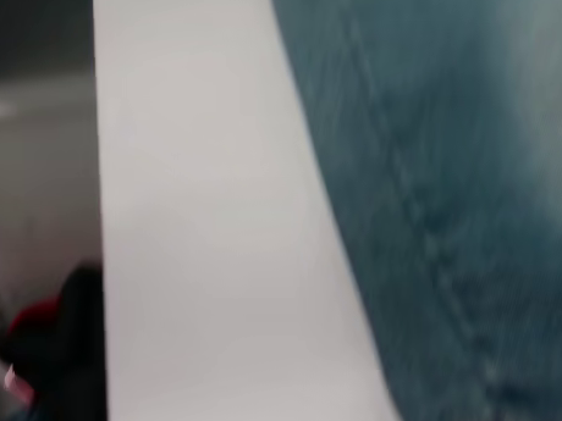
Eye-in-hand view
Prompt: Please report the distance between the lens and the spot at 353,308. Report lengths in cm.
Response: 28

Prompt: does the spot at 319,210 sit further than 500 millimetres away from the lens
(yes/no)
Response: No.

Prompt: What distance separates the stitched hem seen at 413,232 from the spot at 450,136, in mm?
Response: 50

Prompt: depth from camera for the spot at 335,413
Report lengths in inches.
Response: 10

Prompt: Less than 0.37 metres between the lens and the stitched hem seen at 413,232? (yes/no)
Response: Yes.

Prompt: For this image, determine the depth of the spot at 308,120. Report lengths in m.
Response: 0.33

